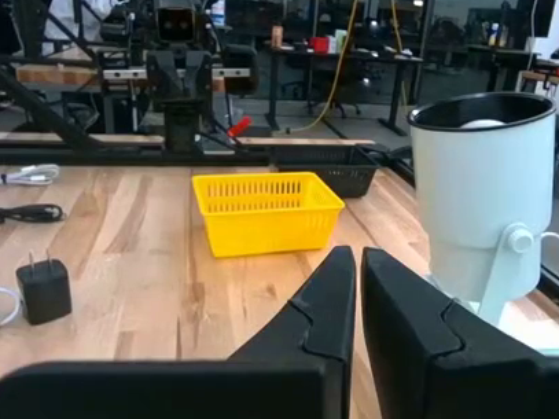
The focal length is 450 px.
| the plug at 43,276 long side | 5 centimeters. |
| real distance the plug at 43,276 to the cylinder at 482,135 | 34 centimeters. |
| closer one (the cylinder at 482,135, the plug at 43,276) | The cylinder. |
